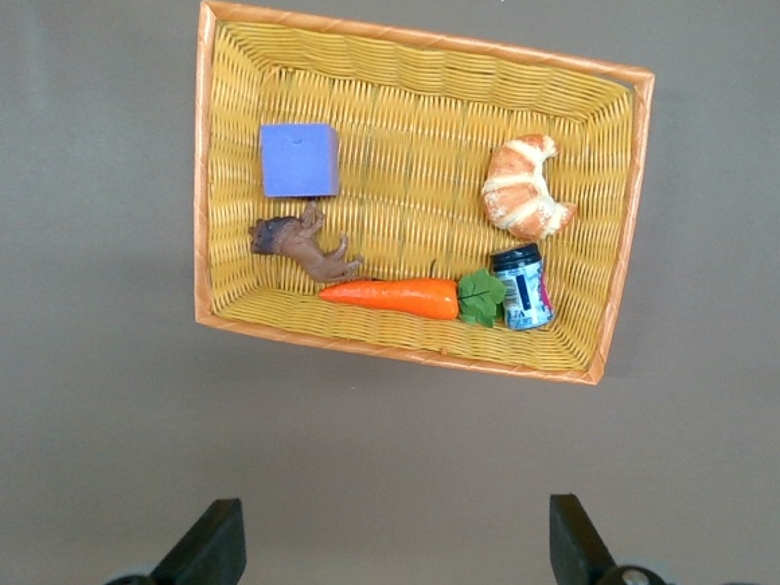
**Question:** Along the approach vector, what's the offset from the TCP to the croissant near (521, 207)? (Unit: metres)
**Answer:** 0.329 metres

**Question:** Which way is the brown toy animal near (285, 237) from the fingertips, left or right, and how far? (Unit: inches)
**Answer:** left: 5.0 inches

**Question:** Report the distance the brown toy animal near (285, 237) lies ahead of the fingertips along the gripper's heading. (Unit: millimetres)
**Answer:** 351 millimetres

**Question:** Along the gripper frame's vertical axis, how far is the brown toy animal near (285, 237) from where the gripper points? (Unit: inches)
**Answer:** up: 3.7 inches

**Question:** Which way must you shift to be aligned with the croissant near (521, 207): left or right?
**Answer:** right

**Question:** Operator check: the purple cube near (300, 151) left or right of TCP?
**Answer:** left

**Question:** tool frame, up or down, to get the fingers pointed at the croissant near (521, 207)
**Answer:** up

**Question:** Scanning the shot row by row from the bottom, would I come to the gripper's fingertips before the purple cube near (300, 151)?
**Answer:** yes

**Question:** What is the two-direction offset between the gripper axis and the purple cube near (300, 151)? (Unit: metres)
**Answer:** left: 0.103 metres, up: 0.168 metres

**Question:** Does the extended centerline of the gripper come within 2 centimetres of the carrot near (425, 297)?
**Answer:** no

